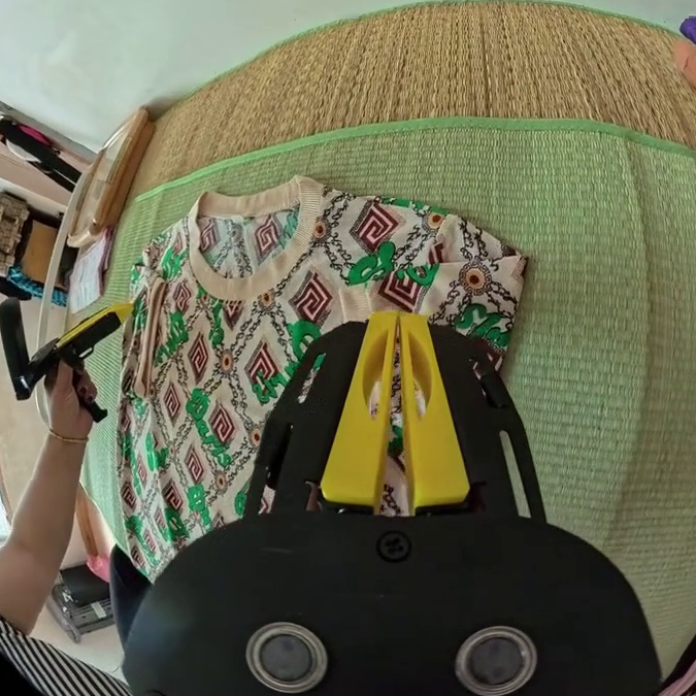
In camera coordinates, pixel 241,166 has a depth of 350mm.
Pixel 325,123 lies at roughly 290mm from the camera.
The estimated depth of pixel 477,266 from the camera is 206mm.
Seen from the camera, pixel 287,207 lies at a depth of 300mm.
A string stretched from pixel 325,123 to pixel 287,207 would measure 122mm.
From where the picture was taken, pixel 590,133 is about 155mm away.
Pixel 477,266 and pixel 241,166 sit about 350mm from each other.
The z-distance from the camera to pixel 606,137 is 147mm.
